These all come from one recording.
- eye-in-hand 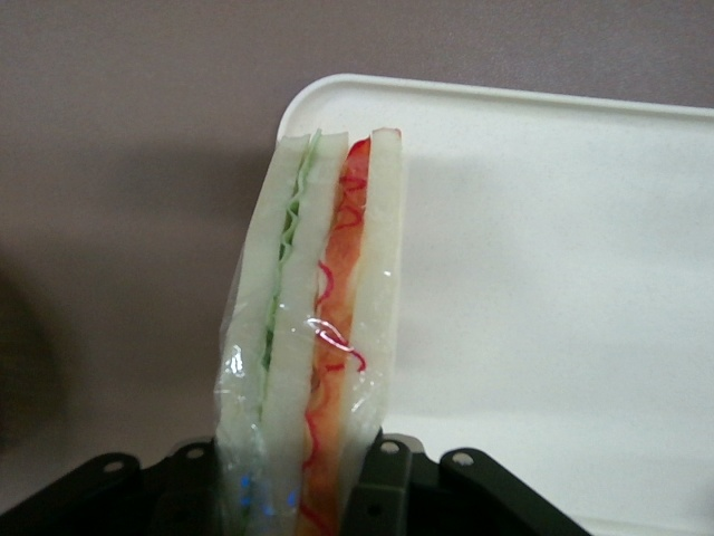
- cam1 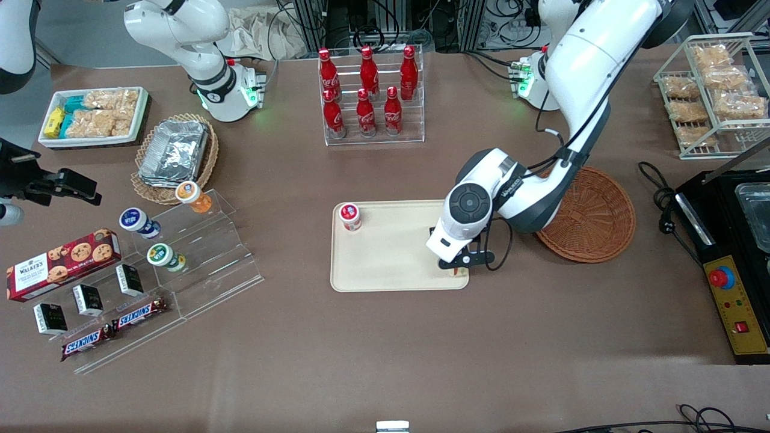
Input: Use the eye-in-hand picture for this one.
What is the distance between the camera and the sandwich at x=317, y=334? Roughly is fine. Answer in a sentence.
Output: The camera sees the sandwich at x=317, y=334 at a depth of 132 millimeters.
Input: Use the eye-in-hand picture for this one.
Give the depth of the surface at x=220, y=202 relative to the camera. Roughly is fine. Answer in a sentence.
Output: Along the camera's viewing axis, the surface at x=220, y=202 is 236 millimeters out.
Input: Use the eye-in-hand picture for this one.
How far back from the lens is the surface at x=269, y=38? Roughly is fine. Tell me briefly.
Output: The surface at x=269, y=38 sits 208 millimeters from the camera.
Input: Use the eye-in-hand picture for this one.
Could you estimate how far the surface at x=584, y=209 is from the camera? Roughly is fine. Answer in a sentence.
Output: Looking through the camera, the surface at x=584, y=209 is about 219 millimeters away.
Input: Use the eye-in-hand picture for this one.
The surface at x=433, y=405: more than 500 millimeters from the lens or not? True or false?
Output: false
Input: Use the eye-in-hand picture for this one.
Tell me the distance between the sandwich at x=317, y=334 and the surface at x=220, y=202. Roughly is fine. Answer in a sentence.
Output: The direct distance between the sandwich at x=317, y=334 and the surface at x=220, y=202 works out to 135 millimeters.
